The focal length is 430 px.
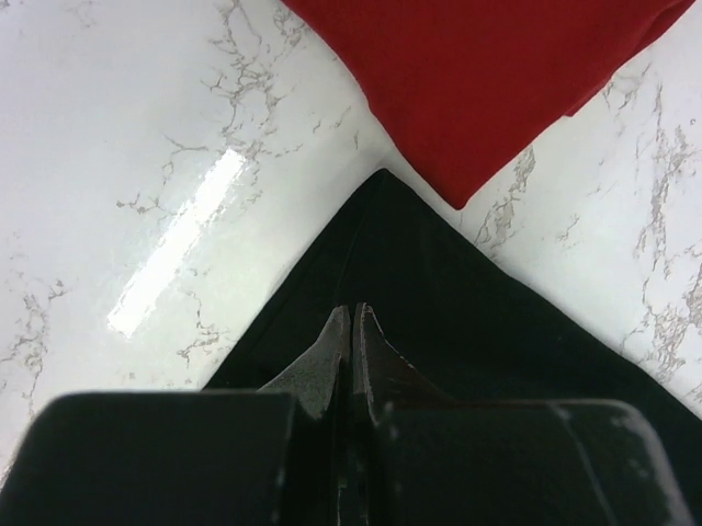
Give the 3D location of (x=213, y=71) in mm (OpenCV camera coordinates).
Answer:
(-69, -93, 204)

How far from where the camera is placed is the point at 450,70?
0.20m

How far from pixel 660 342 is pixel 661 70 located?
172mm

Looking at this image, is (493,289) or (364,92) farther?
(493,289)

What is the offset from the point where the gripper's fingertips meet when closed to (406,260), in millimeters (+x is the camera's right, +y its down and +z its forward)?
(29, -21, 91)

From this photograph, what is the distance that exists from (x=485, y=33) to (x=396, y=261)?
118 mm

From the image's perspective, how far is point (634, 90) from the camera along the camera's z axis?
0.794ft

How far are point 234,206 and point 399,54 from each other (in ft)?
0.36

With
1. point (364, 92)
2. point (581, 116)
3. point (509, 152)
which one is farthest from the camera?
point (581, 116)

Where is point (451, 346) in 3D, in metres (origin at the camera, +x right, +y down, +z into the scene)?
(0.057, 0.049, 0.258)

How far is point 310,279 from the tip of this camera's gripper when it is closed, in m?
0.09

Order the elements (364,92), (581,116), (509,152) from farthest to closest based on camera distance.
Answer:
1. (581,116)
2. (509,152)
3. (364,92)

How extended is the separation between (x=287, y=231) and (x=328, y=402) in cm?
16.4

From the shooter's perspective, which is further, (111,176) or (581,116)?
(581,116)

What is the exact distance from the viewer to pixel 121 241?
0.706ft

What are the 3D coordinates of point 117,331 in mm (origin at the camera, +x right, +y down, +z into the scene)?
(-126, 35, 225)

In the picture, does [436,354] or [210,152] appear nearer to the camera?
[210,152]

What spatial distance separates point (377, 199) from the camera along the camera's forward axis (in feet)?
0.75

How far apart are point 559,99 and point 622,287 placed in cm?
13.2

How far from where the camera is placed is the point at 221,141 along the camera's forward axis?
21.2cm

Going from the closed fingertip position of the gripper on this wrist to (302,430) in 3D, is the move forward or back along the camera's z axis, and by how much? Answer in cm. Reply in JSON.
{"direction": "back", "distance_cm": 10.7}

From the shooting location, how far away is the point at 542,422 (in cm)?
3.2

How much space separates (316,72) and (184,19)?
0.07m

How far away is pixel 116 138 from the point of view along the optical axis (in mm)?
204

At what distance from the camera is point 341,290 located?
0.24 metres

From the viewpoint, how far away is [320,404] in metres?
0.07

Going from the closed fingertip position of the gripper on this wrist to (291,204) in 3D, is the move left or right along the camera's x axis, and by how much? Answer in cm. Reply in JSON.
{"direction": "left", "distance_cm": 3.3}
